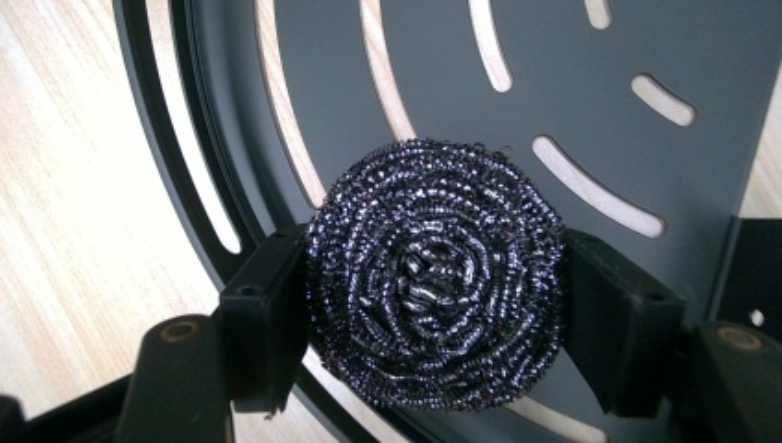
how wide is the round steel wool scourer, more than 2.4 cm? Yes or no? Yes
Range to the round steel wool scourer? About 7.9 cm
